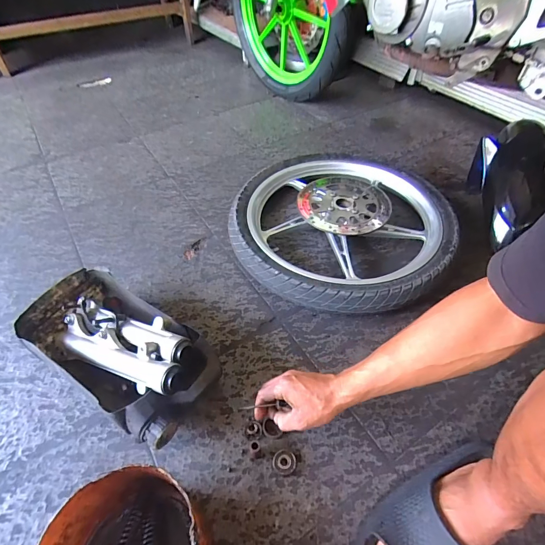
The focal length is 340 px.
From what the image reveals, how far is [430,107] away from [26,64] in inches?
79.26

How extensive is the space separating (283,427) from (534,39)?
0.805 meters

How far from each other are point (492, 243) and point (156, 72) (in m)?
1.526

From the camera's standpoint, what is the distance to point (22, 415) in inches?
21.79

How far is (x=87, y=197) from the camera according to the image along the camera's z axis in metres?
0.924

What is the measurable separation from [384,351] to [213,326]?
13.51 inches

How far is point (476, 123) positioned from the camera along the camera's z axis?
113.6 centimetres

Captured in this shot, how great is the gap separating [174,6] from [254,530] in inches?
85.43

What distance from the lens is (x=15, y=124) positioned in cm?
119.1

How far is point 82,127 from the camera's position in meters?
1.170

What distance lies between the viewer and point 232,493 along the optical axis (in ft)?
1.585

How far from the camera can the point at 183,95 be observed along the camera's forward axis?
136.8 cm

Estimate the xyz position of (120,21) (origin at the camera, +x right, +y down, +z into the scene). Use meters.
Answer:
(-0.754, -1.239, 1.657)

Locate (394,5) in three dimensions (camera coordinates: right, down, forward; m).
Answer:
(0.269, -0.593, 0.743)

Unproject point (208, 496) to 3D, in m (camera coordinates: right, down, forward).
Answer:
(-0.092, 0.321, 0.481)

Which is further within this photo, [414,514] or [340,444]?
[340,444]

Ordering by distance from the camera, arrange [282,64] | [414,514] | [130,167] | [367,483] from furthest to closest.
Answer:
[282,64]
[130,167]
[367,483]
[414,514]

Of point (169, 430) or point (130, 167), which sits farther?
point (130, 167)

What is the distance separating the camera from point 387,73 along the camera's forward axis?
4.540 ft

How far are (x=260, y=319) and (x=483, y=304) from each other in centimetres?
39.6

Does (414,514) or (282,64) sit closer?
(414,514)

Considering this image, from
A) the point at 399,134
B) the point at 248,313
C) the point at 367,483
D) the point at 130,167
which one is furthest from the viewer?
the point at 399,134

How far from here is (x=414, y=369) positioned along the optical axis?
0.417 m
